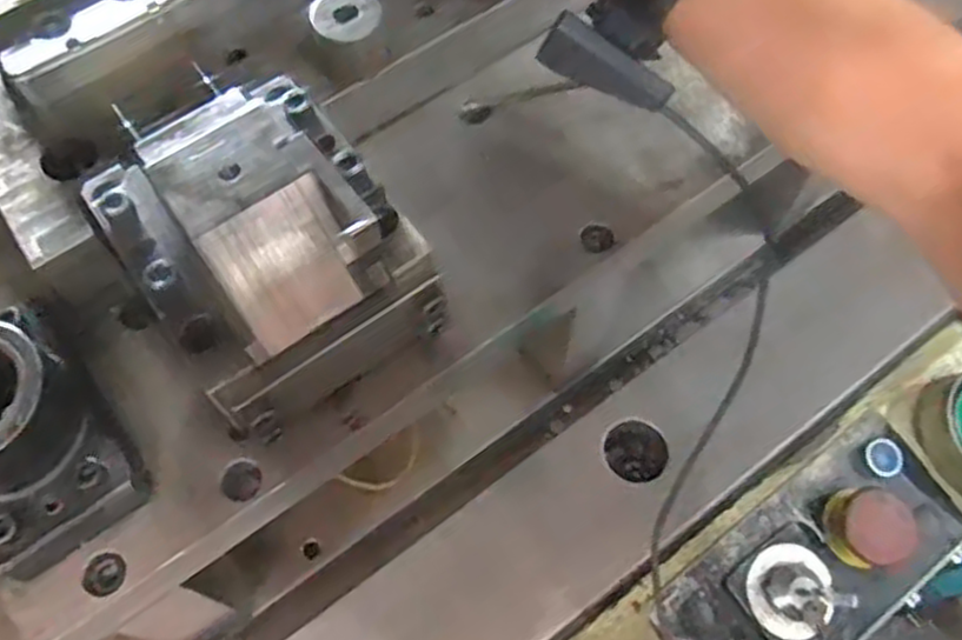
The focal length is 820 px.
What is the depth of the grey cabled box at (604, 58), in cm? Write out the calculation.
Edge pixels: (550, 27), (660, 110)
Physical size ≈ 7.1 cm
Size in pixels = sqrt((660 - 550)^2 + (110 - 27)^2) = 138 px
Depth = focal length * physical size / size in pixels = 820 * 7.1 / 138 = 42.2 cm
